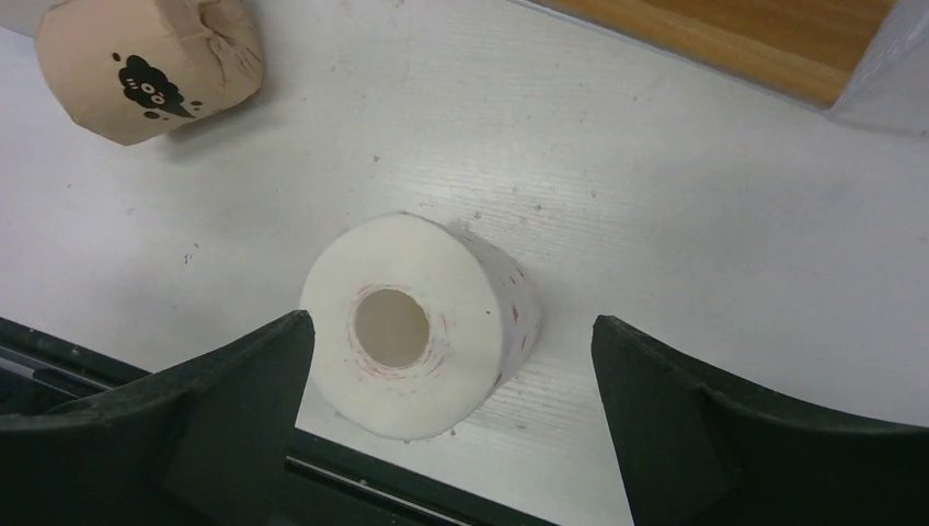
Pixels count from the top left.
Should you shift left or right to be lined up with the roll near (421, 301)?
Answer: left
How far forward, along the gripper's axis, is the roll near (421, 301) from the tips of the jaws?
Answer: Still 51 millimetres.
